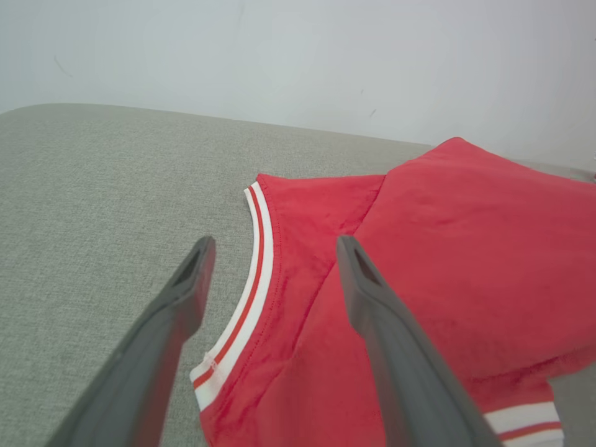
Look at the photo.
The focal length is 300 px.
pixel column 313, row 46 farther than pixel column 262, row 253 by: 32.7 cm
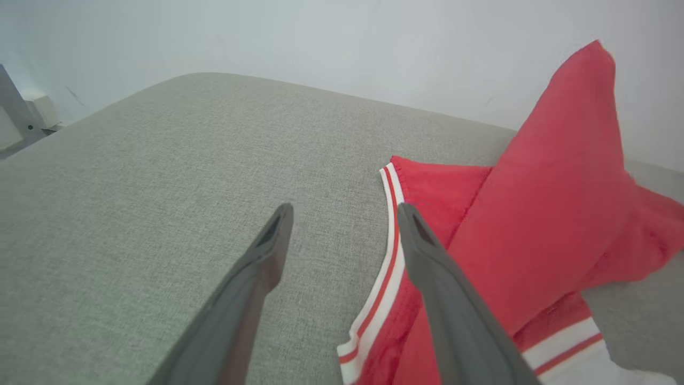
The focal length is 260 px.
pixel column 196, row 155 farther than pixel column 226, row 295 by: 17.3 cm
